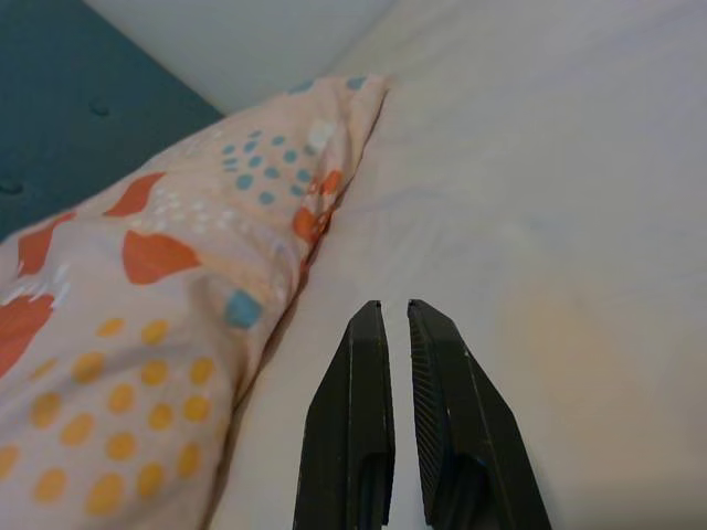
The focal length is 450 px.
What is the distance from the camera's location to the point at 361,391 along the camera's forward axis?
77 millimetres

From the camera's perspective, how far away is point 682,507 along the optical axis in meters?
0.092

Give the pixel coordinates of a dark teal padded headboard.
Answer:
(65, 122)

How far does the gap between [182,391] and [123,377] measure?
3.1 cm

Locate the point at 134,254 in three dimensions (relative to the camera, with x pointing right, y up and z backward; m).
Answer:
(-0.142, 0.003, -0.291)

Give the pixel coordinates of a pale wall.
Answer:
(254, 32)

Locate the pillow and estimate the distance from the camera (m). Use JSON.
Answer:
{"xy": [145, 319], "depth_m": 0.253}

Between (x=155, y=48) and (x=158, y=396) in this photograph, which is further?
(x=155, y=48)

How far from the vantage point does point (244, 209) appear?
0.336m

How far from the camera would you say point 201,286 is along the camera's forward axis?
272 mm

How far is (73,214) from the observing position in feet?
1.259

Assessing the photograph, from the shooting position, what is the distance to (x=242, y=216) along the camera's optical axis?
32.9 centimetres

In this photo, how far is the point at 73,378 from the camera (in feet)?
0.762

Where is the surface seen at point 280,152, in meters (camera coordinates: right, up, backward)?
(-0.063, 0.092, -0.389)

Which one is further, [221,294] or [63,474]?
[221,294]

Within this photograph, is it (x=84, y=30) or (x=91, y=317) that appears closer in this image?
(x=91, y=317)

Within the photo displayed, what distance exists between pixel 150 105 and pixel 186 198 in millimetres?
602

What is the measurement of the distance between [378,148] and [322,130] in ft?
0.193

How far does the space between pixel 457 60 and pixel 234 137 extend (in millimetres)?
213

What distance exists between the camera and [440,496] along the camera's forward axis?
0.073m
